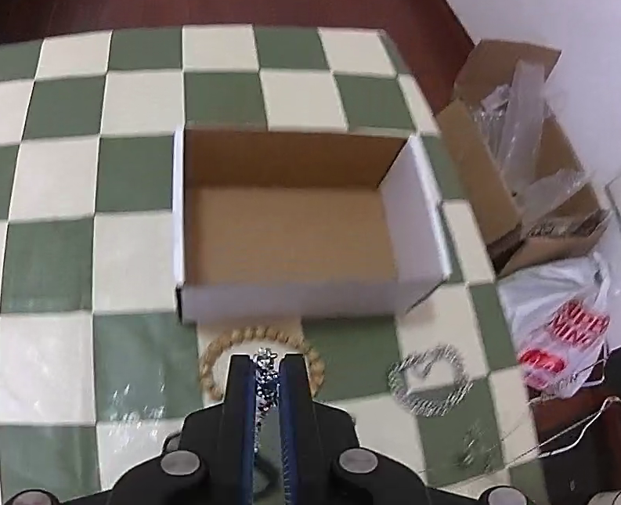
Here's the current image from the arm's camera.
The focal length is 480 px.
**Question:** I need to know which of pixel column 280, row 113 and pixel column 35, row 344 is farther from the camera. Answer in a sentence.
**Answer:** Pixel column 280, row 113 is more distant.

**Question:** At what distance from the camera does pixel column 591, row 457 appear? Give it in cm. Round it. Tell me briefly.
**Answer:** Roughly 82 cm.

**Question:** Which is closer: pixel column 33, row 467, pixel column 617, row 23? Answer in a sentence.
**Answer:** That's pixel column 33, row 467.

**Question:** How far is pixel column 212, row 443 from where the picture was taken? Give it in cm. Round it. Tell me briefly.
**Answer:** Estimated at 8 cm.

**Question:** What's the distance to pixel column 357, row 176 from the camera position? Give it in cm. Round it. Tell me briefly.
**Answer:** Estimated at 41 cm.

